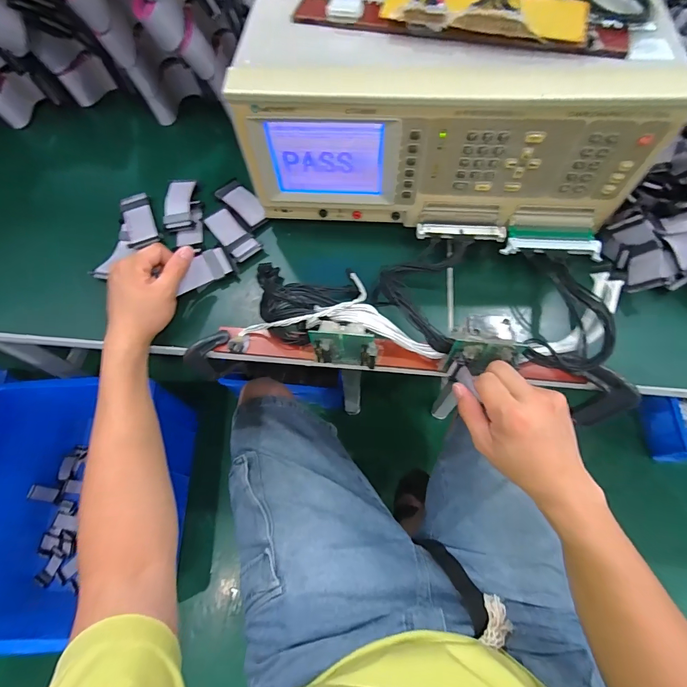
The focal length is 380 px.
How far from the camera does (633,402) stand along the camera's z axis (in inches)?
15.15

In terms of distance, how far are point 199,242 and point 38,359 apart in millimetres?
807

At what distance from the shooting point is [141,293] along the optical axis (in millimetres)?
404

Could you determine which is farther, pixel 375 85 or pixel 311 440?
pixel 311 440

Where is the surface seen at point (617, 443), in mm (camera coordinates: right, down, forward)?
(817, 298, 1125)

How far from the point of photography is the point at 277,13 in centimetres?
39.5

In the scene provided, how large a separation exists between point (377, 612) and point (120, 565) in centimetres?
27.9

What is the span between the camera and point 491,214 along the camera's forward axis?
46.1 cm

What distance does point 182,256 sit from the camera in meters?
0.431

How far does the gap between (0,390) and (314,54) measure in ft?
3.592

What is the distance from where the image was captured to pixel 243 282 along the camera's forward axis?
1.612 ft

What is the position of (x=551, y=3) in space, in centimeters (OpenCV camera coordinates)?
(18.9, -30.8, 34.2)

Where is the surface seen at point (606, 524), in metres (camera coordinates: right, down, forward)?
(0.220, 0.151, 0.316)

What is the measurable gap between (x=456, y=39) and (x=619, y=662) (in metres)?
0.586

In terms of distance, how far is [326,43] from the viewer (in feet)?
1.230

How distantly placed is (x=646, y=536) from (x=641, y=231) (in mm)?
1119

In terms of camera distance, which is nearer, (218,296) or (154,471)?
(154,471)

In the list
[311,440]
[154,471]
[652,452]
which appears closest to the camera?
[154,471]

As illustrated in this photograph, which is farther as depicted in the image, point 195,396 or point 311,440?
point 195,396

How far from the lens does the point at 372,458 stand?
108.7cm

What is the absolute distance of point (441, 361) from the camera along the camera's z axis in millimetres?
415

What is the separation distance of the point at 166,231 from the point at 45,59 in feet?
1.214

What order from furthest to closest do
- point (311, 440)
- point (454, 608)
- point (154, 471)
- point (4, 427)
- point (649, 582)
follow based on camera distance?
point (4, 427) > point (311, 440) > point (454, 608) > point (154, 471) > point (649, 582)
